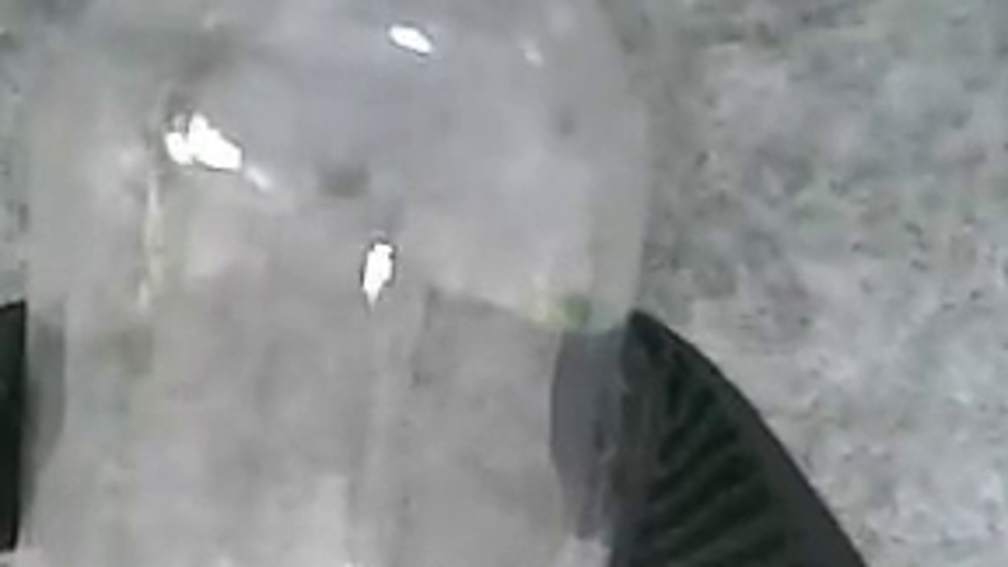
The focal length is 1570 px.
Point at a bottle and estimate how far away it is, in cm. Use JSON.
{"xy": [341, 131], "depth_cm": 11.9}
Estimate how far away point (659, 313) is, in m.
0.134
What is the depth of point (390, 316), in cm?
12.4
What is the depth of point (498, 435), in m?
0.128
